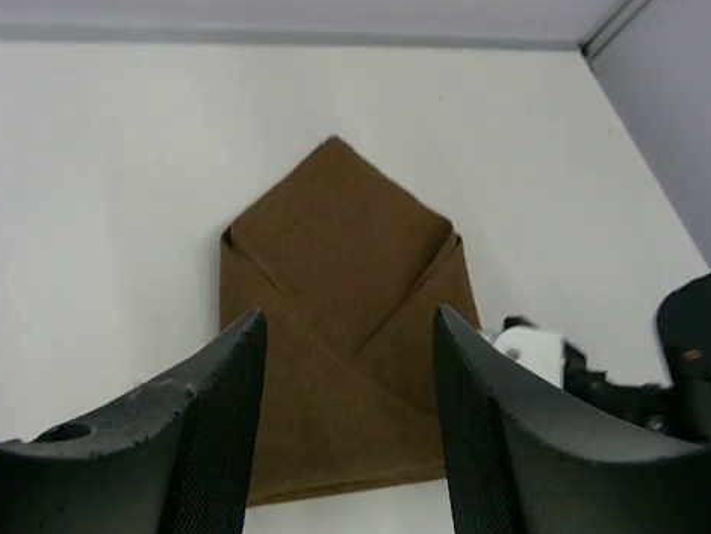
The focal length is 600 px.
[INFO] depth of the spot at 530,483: 6.7 cm
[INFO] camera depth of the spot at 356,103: 62.7 cm
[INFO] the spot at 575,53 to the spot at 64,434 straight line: 90.6 cm
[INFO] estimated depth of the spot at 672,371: 25.5 cm
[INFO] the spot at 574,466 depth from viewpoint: 5.4 cm
